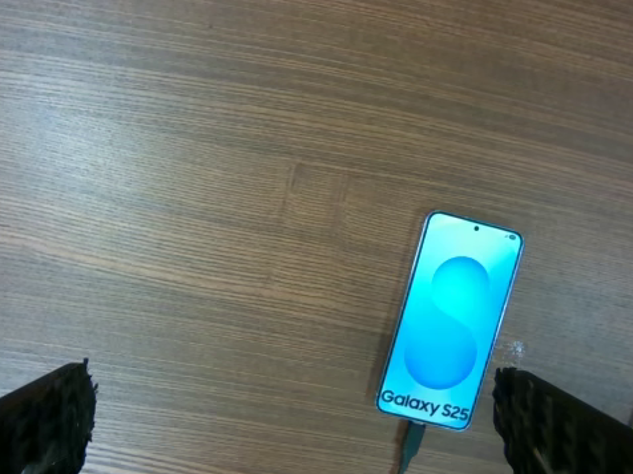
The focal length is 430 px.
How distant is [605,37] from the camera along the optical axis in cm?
30.8

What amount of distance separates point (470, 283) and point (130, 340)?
23.8cm

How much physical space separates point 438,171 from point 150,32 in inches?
8.52

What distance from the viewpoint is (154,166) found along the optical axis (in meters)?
0.288

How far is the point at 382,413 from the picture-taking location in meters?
0.311

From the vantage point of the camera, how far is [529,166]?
309 millimetres

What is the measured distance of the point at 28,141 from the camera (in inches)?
11.03

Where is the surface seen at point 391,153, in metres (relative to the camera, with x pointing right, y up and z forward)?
(0.052, 0.058, 0.300)

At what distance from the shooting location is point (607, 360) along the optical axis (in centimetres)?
32.2

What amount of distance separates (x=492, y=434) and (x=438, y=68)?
0.267 m

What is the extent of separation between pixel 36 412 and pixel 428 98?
289 millimetres

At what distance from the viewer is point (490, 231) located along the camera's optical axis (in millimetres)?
300

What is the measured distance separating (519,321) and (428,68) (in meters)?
0.191

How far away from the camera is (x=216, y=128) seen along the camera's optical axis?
0.951 feet

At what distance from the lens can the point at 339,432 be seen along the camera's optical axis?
310mm

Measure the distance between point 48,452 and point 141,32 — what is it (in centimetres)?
27.7

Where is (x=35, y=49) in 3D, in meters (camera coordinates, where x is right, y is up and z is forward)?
(-0.186, 0.124, 0.277)

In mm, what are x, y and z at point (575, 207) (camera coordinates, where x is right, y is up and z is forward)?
(185, 21, 313)
